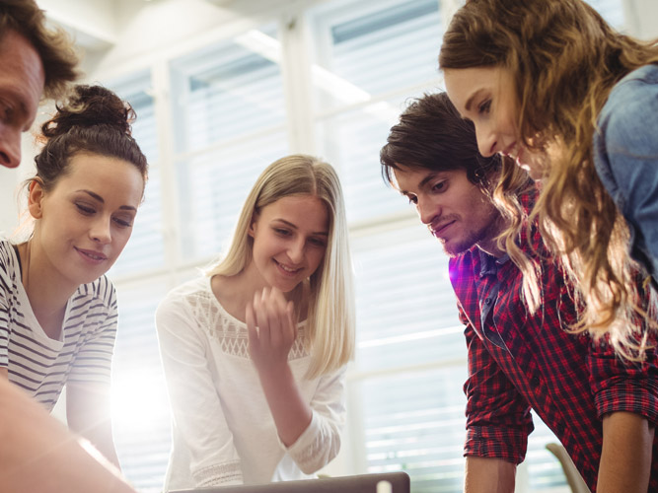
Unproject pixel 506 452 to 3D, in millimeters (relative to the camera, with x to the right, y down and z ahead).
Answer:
(344, 400, 1660)

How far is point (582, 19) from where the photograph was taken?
1122mm

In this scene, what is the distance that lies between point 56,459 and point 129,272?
4.55m

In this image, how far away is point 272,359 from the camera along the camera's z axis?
1836 mm

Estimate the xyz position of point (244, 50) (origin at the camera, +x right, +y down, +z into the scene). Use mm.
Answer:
(-498, -1146, 4900)

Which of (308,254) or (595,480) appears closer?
(595,480)

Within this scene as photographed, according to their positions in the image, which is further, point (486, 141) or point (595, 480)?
point (595, 480)

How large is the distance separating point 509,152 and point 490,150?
3 cm

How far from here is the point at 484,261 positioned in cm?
170

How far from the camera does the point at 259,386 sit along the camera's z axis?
208cm

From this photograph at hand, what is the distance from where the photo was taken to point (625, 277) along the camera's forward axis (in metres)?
1.11

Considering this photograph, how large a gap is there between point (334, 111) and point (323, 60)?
1.22 feet

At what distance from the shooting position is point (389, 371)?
408 centimetres

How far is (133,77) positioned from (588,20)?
455cm

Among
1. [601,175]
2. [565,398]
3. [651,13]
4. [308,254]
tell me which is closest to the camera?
[601,175]

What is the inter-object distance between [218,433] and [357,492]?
105 cm

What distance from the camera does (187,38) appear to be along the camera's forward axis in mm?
5038

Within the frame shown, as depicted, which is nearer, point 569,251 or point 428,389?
point 569,251

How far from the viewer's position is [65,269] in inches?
66.1

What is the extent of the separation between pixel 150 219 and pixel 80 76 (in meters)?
3.93

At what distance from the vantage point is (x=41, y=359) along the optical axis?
161cm

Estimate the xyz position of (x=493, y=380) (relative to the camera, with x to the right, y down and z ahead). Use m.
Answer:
(0.33, 0.27, 1.71)

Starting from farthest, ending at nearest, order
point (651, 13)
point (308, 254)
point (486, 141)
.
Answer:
point (651, 13)
point (308, 254)
point (486, 141)
